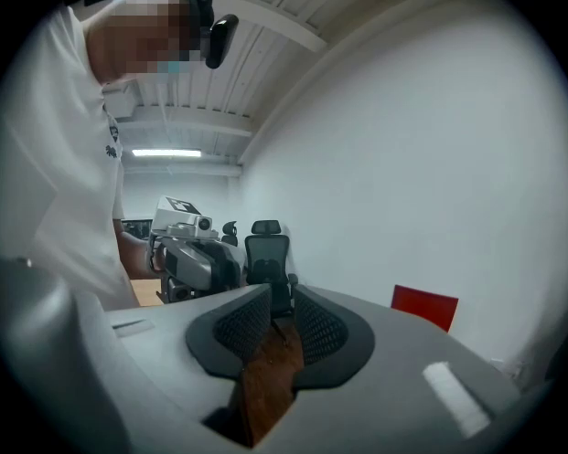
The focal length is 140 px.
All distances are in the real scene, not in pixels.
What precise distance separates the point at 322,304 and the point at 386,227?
0.768m

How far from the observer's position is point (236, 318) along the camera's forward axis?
70 millimetres

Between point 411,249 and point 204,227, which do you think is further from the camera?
point 411,249

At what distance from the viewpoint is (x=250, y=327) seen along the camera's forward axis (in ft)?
0.271

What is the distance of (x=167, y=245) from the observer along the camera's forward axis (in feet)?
0.417

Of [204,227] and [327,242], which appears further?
[327,242]

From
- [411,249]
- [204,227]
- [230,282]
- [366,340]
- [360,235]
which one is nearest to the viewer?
[366,340]

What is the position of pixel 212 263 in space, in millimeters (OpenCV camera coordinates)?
(-62, 32, 111)

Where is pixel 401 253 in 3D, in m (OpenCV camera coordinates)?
(0.599, 0.139, 0.576)

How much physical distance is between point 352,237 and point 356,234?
34 mm

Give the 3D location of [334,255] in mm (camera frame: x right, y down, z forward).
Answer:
(348, 198, 916)

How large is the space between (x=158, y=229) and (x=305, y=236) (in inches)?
41.16

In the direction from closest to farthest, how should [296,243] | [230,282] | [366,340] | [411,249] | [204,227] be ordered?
[366,340] < [230,282] < [204,227] < [411,249] < [296,243]

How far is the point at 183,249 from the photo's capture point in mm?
123

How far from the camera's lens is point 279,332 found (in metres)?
0.986

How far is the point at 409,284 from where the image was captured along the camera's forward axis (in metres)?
0.527

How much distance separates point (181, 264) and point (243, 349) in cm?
9.4

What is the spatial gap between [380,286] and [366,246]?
0.820 ft

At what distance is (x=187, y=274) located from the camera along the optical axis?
11.3 cm

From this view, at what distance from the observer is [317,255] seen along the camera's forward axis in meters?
1.036

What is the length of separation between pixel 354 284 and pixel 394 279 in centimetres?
25.6

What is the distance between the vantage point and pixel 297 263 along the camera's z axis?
1229mm

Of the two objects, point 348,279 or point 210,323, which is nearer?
point 210,323
